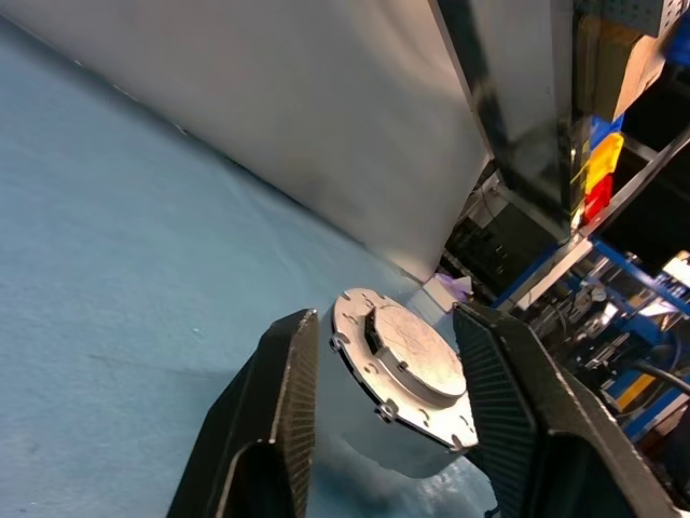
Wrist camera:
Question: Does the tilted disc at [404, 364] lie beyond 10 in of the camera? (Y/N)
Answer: N

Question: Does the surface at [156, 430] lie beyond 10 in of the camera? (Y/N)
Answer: N

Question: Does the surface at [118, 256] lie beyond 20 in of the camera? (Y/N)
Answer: N

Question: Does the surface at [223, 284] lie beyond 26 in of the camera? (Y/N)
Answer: N

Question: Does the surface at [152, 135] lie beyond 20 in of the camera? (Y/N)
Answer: N

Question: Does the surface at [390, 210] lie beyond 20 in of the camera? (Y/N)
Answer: Y

